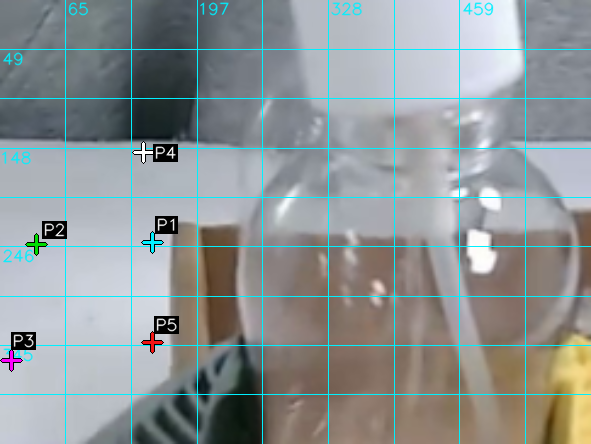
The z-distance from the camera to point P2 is 314 millimetres.
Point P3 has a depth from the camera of 269 millimetres.
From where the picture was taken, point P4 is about 368 millimetres away.
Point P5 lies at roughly 279 millimetres from the camera.
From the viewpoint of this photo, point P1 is 318 millimetres away.
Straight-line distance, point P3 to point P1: 66 millimetres.
